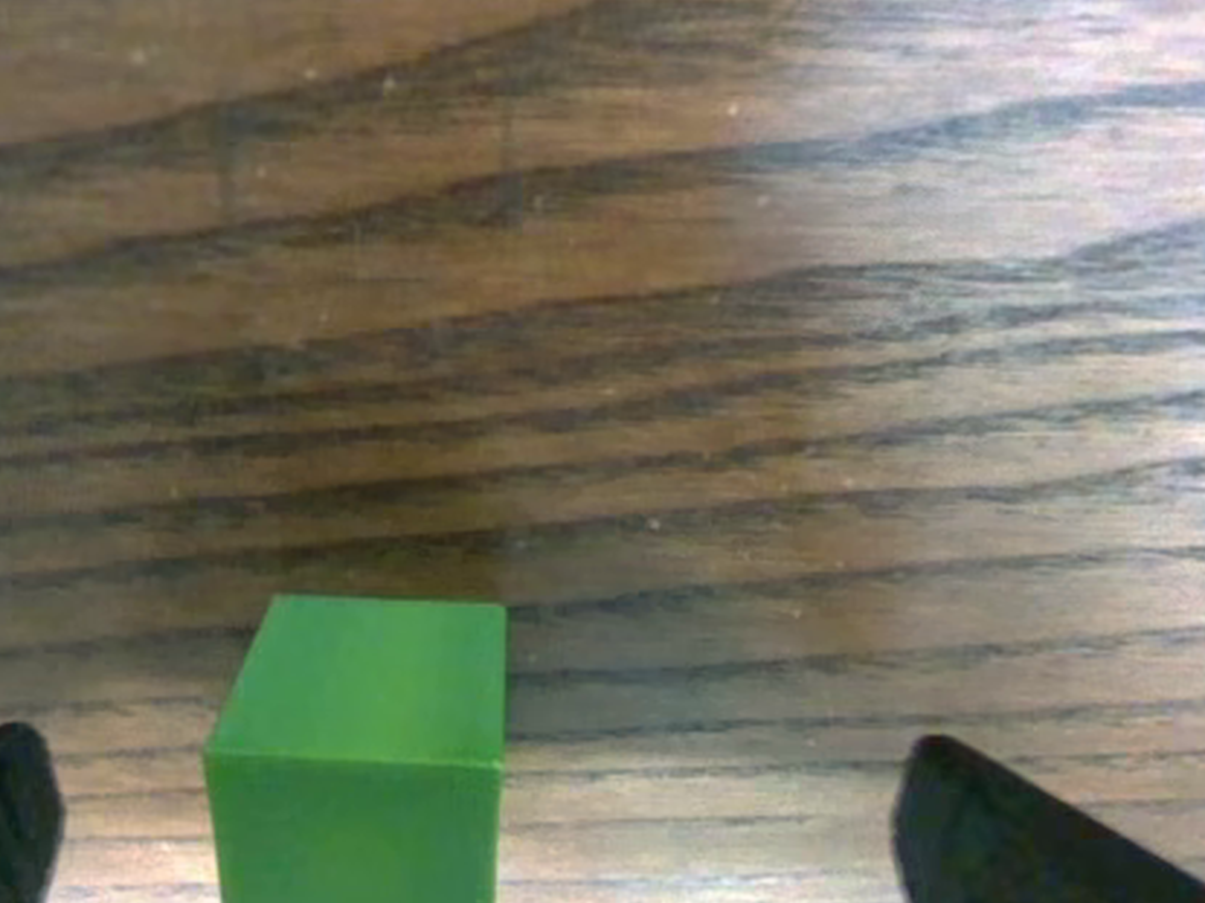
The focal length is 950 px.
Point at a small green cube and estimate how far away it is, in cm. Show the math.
Position in the image: (364, 785)
Endpoints: (203, 774), (499, 787)
Size in pixels = sqrt((499 - 203)^2 + (787 - 774)^2) = 296 px
Actual size: about 2.6 cm
Depth = focal length * actual size / size in pixels = 950 * 2.6 / 296 = 8.3 cm
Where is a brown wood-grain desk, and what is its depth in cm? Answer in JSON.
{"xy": [709, 306], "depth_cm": 9.0}
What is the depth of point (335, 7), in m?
0.081
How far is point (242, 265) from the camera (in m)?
0.090
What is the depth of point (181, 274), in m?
0.091
